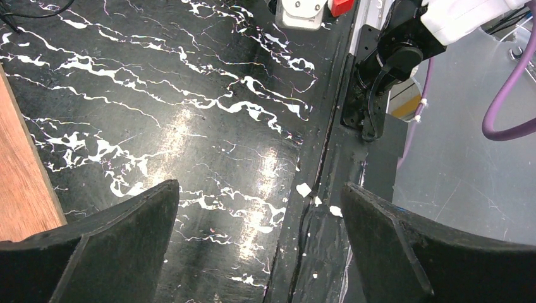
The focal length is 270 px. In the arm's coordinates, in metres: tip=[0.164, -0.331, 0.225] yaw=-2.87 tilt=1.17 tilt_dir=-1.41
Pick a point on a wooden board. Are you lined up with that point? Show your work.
Wooden board: pixel (30, 208)
Going straight down, the gripper lands at: (218, 212)
Offset right in the picture ≈ -0.199 m
Offset up in the picture ≈ -0.002 m
Picture right, in the arm's axes = (cos(yaw), sin(yaw)) = (cos(-2.87), sin(-2.87)) = (-0.963, -0.268)
Picture up, in the arm's axes = (-sin(yaw), cos(yaw)) = (0.268, -0.963)
Move = offset right · picture right + offset up · picture up = -0.199 · (-0.963, -0.268) + (-0.002) · (0.268, -0.963) = (0.191, 0.055) m
Goal = tip + move = (0.164, -0.331) + (0.191, 0.055) = (0.355, -0.276) m
Length of the move = √(0.191² + 0.055²) = 0.199 m
Lined up (within 0.02 m)? 0.199 ≥ 0.02, so no
